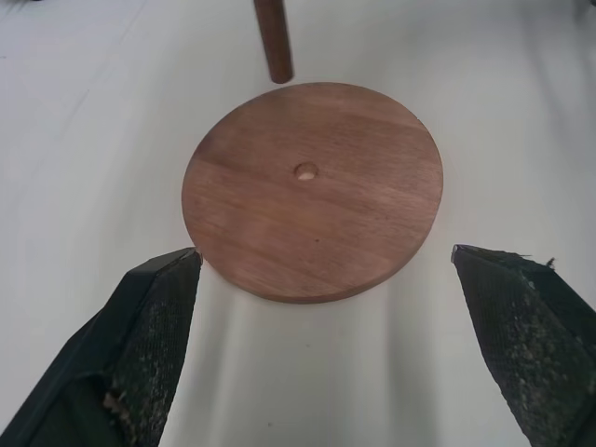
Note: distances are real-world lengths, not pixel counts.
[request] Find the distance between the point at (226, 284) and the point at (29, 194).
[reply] Roughly 16.6 centimeters.
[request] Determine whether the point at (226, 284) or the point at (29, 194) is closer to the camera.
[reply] The point at (226, 284).
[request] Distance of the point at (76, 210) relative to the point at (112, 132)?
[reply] Roughly 6.5 centimeters.
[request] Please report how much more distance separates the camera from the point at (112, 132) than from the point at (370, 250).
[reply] Roughly 9.0 centimeters.
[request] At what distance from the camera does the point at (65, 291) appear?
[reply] Roughly 20.2 centimeters.
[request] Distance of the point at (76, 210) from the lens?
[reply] Roughly 22.9 centimeters.
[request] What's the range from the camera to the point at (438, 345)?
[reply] Roughly 15.6 centimeters.
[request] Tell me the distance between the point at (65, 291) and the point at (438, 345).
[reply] Roughly 19.5 centimeters.
